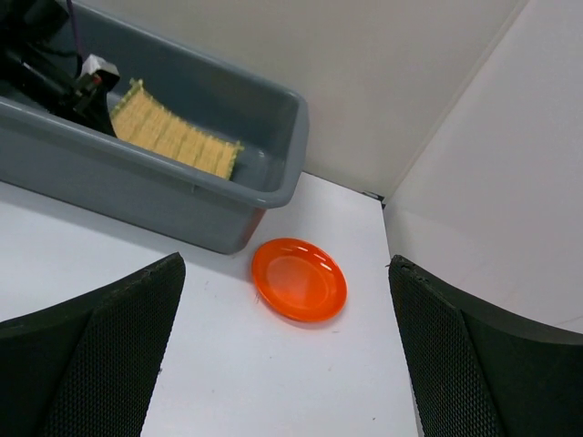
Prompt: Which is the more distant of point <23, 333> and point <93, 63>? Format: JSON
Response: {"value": "point <93, 63>"}

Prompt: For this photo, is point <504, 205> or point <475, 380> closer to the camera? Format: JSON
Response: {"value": "point <475, 380>"}

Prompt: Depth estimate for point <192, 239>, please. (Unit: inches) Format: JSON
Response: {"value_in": 19.9}

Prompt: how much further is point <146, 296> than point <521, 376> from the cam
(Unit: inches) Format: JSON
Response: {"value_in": 2.1}

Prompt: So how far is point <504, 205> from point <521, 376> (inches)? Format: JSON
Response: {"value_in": 18.3}

